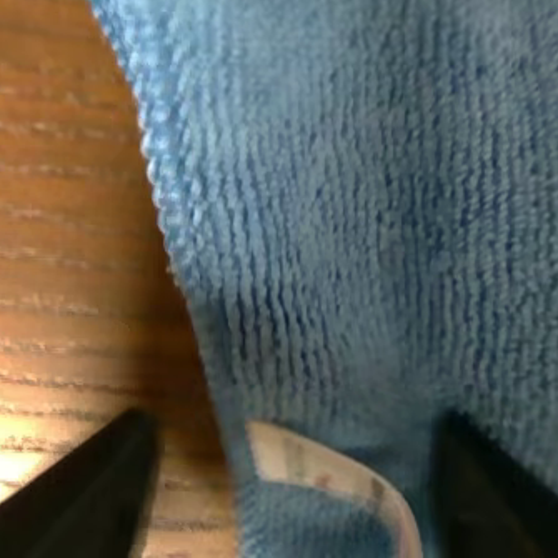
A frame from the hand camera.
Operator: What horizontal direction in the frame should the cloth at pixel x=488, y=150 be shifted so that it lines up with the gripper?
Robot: left
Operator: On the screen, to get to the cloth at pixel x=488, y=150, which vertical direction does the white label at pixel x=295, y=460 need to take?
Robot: up
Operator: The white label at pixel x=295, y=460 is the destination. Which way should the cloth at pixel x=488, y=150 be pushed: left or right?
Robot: left
